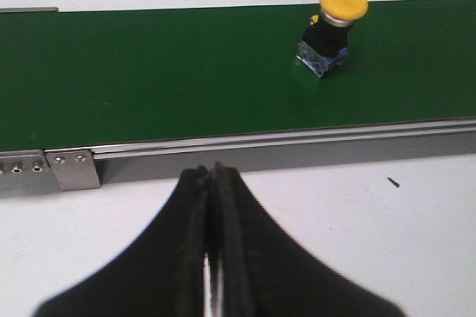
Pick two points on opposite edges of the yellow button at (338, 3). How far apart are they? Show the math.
Actual size ≈ 3.6 cm
Opposite edges: (320, 3), (367, 3)
Size in pixels = 367 − 320 = 47 px
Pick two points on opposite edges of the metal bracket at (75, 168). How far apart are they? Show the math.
Actual size ≈ 3.3 cm
Opposite edges: (52, 171), (95, 167)
Size in pixels = √((95 − 52)² + (171 − 167)²) = 43 px
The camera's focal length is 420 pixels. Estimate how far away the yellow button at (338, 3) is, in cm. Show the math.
Depth = focal length × actual size / size in pixels = 420 × 3.6 / 47 = 32.2 cm
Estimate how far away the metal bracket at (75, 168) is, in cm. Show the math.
Depth = focal length × actual size / size in pixels = 420 × 3.3 / 43 = 32.2 cm
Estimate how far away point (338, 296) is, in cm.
6.3
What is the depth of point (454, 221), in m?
0.384
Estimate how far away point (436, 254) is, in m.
0.365
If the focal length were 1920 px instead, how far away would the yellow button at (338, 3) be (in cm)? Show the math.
Depth = focal length × actual size / size in pixels = 1920 × 3.6 / 47 = 147.1 cm
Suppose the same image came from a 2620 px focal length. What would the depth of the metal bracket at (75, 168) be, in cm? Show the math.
Depth = focal length × actual size / size in pixels = 2620 × 3.3 / 43 = 201.1 cm
